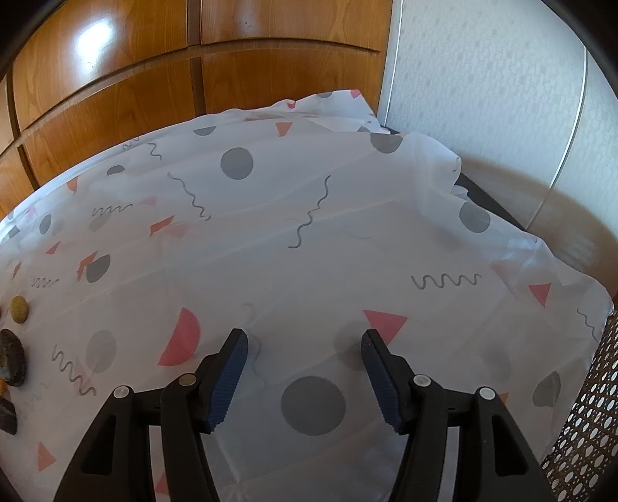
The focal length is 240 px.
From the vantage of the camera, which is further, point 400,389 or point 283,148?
point 283,148

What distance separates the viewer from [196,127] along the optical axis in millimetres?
326

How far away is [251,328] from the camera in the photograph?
124 millimetres

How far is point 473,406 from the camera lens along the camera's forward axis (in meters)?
0.06

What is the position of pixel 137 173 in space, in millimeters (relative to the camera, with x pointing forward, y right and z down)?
(222, -205, -99)

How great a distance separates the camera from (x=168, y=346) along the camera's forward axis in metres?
0.11

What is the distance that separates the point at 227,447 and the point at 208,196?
0.655ft

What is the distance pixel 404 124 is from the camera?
44.0 centimetres

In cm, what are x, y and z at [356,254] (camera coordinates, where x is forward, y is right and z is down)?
(16.6, 3.4, 0.3)

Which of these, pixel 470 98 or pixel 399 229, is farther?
pixel 470 98

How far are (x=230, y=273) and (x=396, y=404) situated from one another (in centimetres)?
12.3

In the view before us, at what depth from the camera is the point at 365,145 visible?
0.631ft

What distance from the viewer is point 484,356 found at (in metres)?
0.11

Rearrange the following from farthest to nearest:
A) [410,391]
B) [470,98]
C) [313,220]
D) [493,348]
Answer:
1. [470,98]
2. [313,220]
3. [493,348]
4. [410,391]

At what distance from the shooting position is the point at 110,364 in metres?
0.09

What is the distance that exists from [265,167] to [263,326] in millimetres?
138

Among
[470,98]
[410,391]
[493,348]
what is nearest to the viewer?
[410,391]

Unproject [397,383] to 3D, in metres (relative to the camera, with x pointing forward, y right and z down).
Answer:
(0.071, 0.032, 0.047)

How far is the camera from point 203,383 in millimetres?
68

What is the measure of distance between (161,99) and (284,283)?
389 mm

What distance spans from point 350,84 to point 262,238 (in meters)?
0.44

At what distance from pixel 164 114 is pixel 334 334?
0.43 metres

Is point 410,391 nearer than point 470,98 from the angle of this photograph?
Yes
